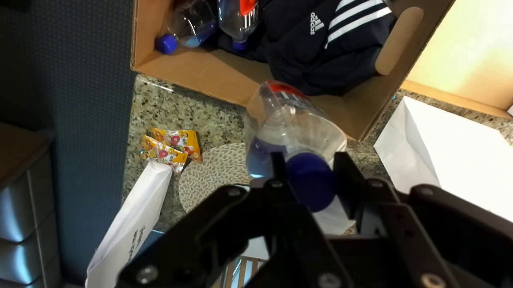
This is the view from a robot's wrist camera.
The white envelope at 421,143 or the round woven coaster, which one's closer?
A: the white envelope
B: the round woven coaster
A
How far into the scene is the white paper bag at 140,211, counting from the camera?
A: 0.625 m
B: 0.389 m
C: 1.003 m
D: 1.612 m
A
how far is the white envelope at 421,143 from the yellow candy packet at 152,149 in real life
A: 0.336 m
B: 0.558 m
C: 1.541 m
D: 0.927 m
B
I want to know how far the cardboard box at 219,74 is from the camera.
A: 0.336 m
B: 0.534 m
B
